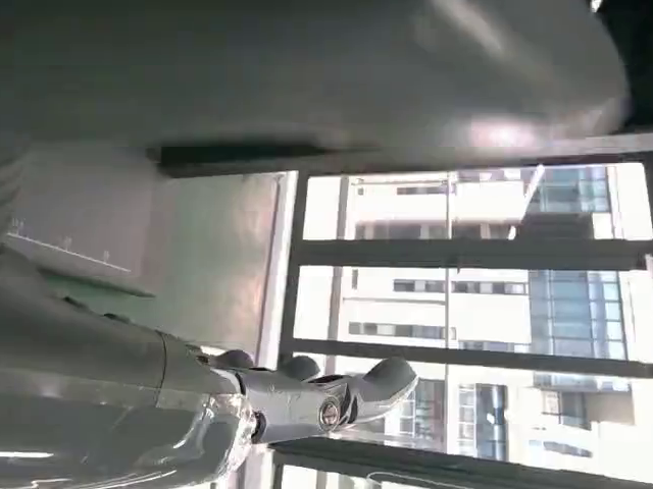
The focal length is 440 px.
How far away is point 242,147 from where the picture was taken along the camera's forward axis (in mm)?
494

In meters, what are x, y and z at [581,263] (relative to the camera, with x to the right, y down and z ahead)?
(1.451, 0.109, 2.585)

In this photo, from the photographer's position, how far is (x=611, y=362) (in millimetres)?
2423

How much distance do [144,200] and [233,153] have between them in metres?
0.115

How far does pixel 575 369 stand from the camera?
8.032ft

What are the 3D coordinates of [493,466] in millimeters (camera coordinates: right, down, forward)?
(877, 1174, 2351)

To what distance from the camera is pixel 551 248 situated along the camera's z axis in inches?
104.68

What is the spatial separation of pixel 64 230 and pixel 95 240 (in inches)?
1.47

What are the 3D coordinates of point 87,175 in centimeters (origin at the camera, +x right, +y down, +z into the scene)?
(-23.0, -6.6, 40.8)

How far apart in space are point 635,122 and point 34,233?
1.711 feet

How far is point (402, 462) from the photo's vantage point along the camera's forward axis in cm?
245.2

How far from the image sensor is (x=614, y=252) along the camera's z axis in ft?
8.324

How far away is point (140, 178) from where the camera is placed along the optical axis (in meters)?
0.484

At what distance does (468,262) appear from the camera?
2.777 m

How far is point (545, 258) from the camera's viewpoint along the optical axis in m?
2.653
